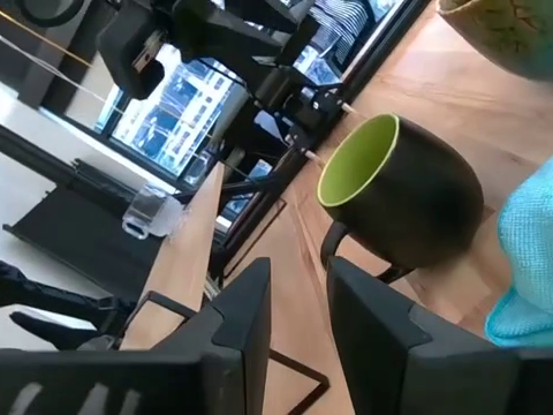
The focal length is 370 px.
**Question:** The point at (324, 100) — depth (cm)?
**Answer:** 71.9 centimetres

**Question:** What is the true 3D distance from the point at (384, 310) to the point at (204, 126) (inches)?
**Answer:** 142.4 inches

